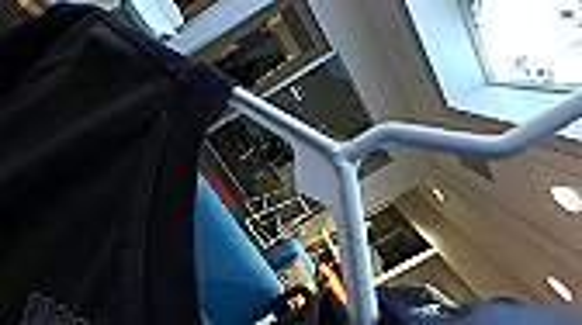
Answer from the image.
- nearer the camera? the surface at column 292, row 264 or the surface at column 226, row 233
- The surface at column 226, row 233
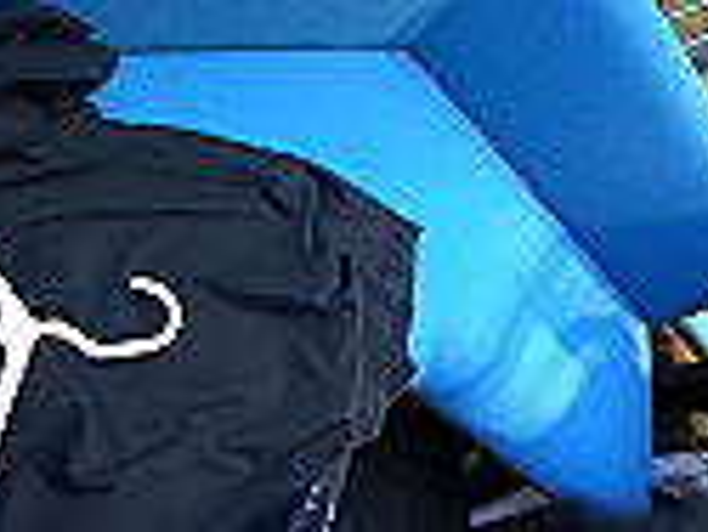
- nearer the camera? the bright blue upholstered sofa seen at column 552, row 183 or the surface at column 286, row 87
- The surface at column 286, row 87
